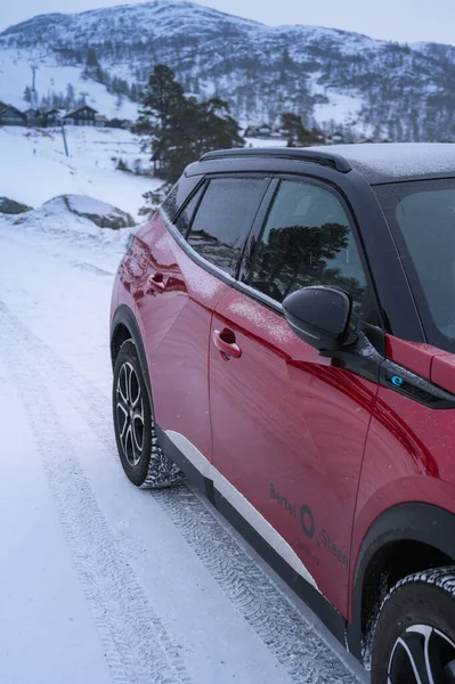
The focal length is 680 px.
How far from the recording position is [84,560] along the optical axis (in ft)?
10.1

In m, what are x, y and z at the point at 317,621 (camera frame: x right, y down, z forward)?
(0.35, 1.10, 2.64)

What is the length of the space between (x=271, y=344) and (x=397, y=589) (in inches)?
35.0

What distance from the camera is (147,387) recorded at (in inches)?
138

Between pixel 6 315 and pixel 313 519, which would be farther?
pixel 6 315

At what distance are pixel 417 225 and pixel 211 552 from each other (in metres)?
1.85

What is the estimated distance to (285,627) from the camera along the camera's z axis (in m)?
2.62

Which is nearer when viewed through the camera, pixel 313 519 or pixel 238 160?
pixel 313 519

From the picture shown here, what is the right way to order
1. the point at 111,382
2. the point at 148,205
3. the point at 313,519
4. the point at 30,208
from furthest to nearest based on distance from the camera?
the point at 148,205 > the point at 30,208 > the point at 111,382 > the point at 313,519

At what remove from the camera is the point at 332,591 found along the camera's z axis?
6.63ft

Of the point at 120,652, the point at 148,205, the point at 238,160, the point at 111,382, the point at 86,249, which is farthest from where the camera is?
the point at 148,205

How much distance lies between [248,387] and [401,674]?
3.44 feet

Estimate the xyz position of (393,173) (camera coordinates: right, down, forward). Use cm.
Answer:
(53, -53, 215)

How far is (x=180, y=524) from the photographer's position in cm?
338

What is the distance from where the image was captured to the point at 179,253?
3.27 metres

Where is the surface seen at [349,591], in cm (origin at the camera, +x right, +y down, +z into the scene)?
(35, 71, 192)

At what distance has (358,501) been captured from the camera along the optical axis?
1.83 m

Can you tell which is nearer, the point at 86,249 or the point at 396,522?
the point at 396,522

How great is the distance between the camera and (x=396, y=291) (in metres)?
1.85

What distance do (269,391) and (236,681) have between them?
103 centimetres

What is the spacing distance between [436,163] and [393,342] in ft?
2.70

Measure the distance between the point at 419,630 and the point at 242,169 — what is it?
1976 mm

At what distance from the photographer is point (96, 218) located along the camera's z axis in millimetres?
17031
